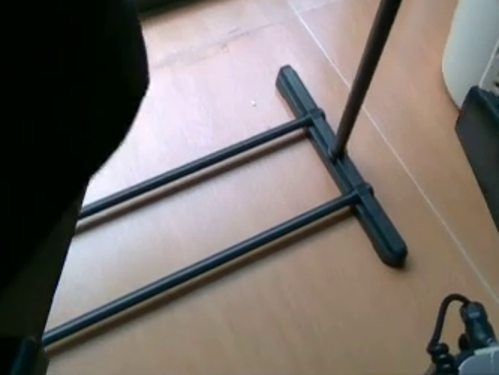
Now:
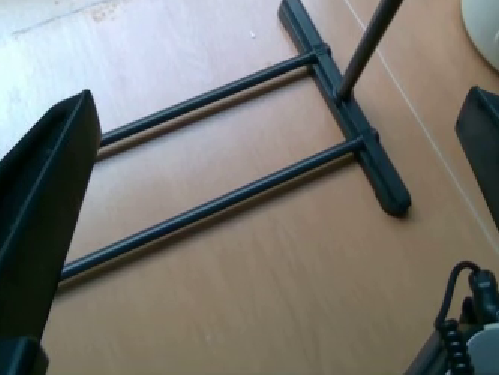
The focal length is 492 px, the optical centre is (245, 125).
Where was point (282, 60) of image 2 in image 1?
[280, 124]
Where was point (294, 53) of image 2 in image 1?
[291, 117]
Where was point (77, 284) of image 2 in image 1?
[84, 339]
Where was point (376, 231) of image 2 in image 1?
[375, 282]
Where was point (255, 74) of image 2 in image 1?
[256, 137]
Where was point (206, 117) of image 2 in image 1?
[211, 178]
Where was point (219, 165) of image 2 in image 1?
[224, 222]
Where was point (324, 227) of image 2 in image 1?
[325, 278]
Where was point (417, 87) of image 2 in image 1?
[407, 146]
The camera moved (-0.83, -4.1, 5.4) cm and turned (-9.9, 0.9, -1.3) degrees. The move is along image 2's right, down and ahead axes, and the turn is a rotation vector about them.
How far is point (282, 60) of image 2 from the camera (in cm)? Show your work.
Same point in image 1: (280, 124)
Lens distortion: small
Corrected for the turn = (280, 124) rotated by (9.9, -0.9, 1.3) degrees = (274, 39)
Disparity in y = 39 − 60 = -21 px
Pixels from centre = 39 − 125 = -86 px
Depth = (focal length × move down − pixels from centre × move ahead) / disparity = (492 × (-4.1) − (-86) × 5.4) / (-21) = (-2017.2 − (-464.4)) / (-21) = -1552.8 / (-21) = 73.9 cm
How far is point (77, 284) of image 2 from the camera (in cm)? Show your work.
Same point in image 1: (84, 339)
Lens distortion: small
Corrected for the turn = (84, 339) rotated by (9.9, -0.9, 1.3) degrees = (81, 241)
Disparity in y = 241 − 284 = -43 px
Pixels from centre = 241 − 125 = 116 px
Depth = (focal length × move down − pixels from centre × move ahead) / disparity = (492 × (-4.1) − 116 × 5.4) / (-43) = (-2017.2 − 626.4) / (-43) = -2643.6 / (-43) = 61.5 cm
